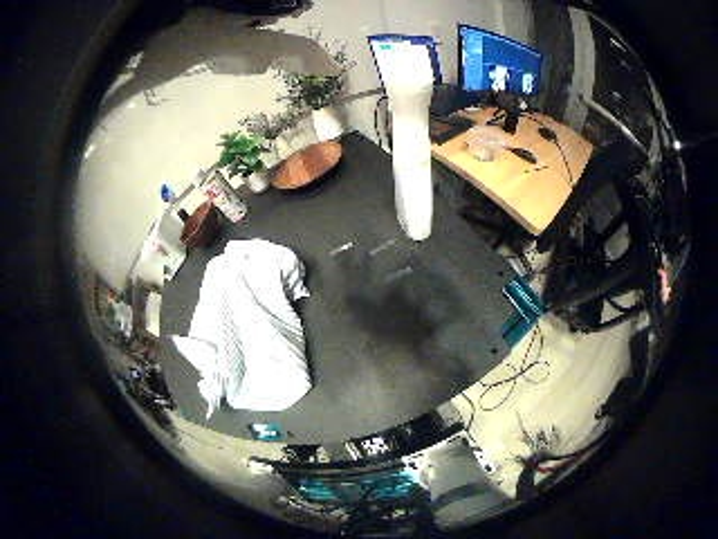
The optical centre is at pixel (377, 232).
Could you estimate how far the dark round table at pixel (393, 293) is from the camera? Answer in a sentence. The depth is 27.1 cm.
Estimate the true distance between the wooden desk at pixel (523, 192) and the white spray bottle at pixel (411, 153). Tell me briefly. roughly 39.1 cm
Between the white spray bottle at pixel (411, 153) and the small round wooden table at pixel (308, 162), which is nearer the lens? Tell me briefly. the white spray bottle
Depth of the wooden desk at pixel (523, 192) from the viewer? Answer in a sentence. The depth is 36.5 cm.
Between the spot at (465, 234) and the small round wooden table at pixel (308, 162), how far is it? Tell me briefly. About 51.8 cm, straight-line.
